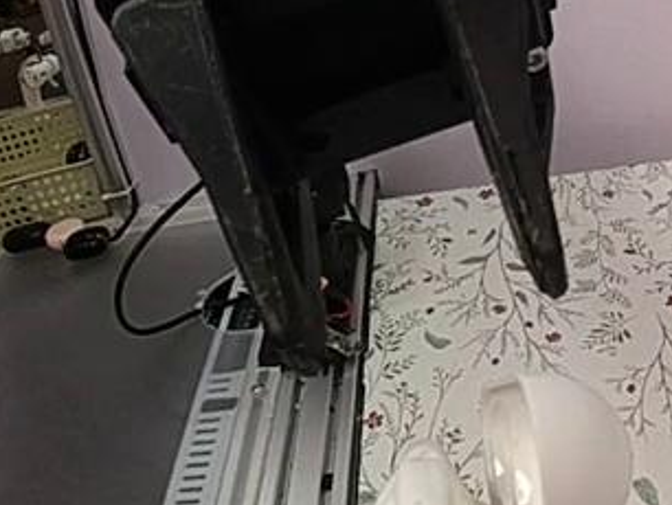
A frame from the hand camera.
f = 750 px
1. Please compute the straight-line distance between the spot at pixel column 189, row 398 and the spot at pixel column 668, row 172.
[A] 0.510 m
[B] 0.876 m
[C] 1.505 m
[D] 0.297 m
A
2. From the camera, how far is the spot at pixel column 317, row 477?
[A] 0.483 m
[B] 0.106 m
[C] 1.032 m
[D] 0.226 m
A
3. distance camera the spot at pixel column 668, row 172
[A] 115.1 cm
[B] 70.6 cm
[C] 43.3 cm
B
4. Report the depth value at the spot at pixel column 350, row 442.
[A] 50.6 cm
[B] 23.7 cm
A
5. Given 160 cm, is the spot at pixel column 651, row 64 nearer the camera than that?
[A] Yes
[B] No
A
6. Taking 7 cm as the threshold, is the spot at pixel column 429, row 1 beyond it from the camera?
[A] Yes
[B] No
A
